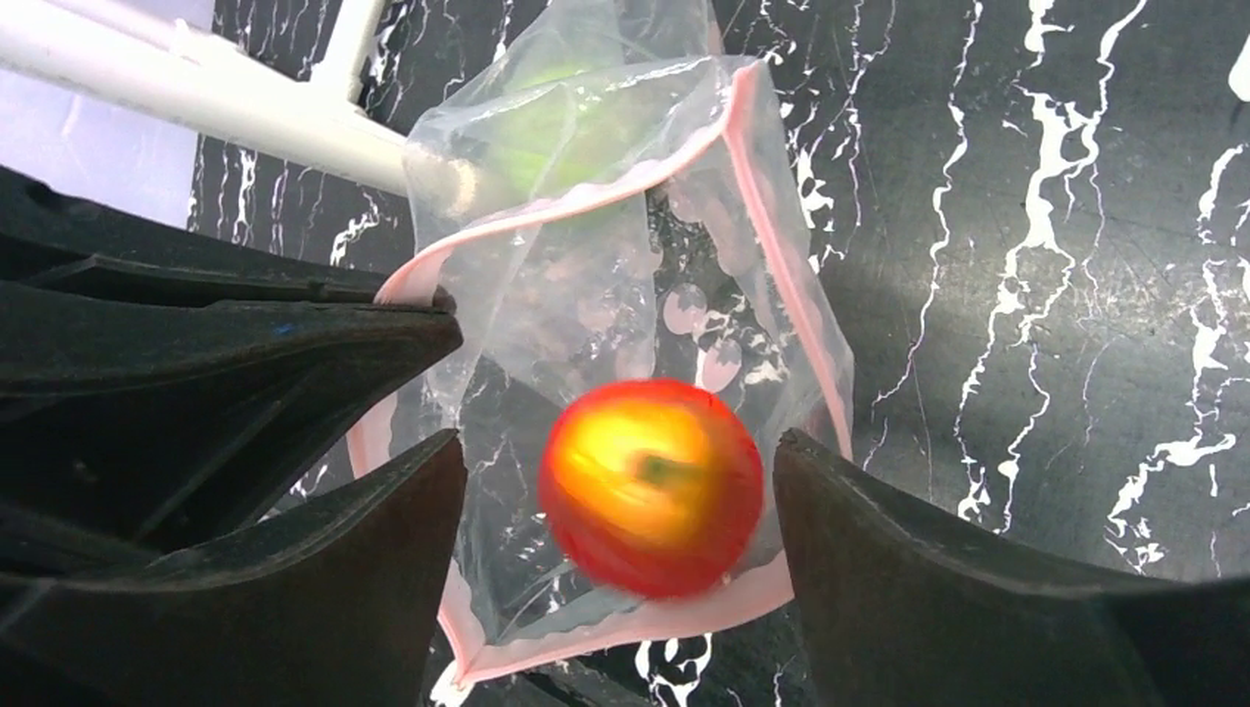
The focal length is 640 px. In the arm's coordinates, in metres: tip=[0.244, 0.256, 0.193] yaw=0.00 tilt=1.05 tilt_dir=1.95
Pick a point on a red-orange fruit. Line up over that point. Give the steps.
Red-orange fruit: pixel (652, 486)
Going straight down, the gripper lands at: (824, 419)
Gap right in the picture ~ 0.010 m (as if seen from straight overhead; perspective puts the point's pixel left of the landing spot)
Gap up in the picture ~ -0.010 m
Picture right, in the arm's axes = (cos(yaw), sin(yaw)) = (cos(0.00), sin(0.00)) = (1.000, 0.000)
Picture up, in the arm's axes = (-sin(yaw), cos(yaw)) = (0.000, 1.000)
Move = gap right * picture right + gap up * picture up = 0.010 * (1.000, 0.000) + (-0.010) * (0.000, 1.000) = (0.010, -0.010) m
Goal = tip + move = (0.244, 0.256) + (0.010, -0.010) = (0.254, 0.246) m
Length of the move = sqrt(0.010**2 + (-0.010)**2) = 0.014 m
Lined up already (within 0.02 m)? 0.014 < 0.02, so yes
